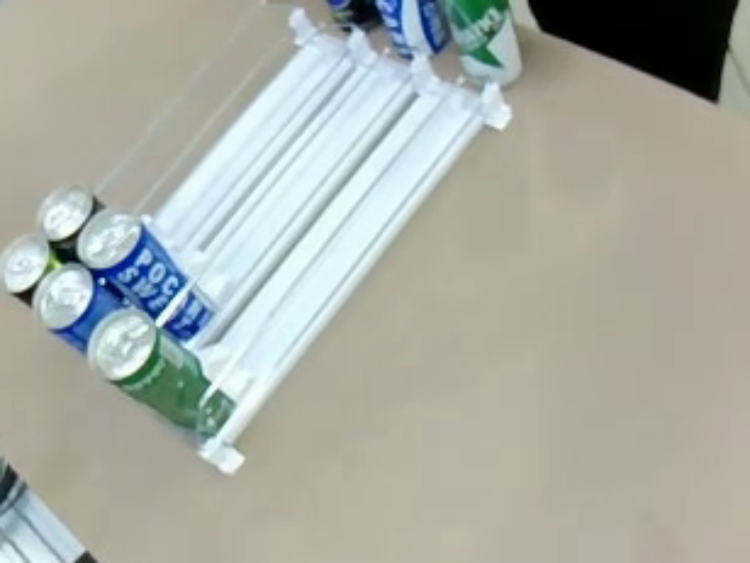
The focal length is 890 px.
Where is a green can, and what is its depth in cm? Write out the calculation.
Pixel: (135, 354)
Endpoints: (139, 400), (185, 346)
Span in the image = sqrt((185 - 139)^2 + (400 - 346)^2) = 71 px
Physical span ≈ 4.9 cm
Depth = focal length * physical span / span in the image = 890 * 4.9 / 71 = 61.4 cm
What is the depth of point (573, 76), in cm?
71.3
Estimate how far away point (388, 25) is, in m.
0.752
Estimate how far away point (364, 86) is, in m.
0.783
